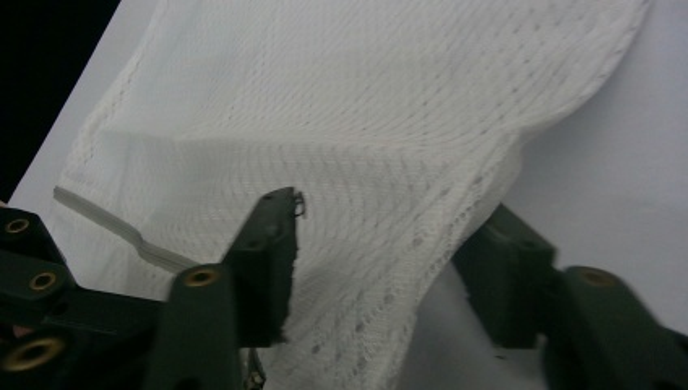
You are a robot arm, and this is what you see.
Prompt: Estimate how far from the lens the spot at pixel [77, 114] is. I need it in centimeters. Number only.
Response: 36.4

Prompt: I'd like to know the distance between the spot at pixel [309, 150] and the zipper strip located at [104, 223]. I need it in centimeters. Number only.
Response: 19.1

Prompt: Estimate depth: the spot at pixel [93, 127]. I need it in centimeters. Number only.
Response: 32.4

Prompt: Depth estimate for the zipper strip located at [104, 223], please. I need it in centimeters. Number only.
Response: 25.5

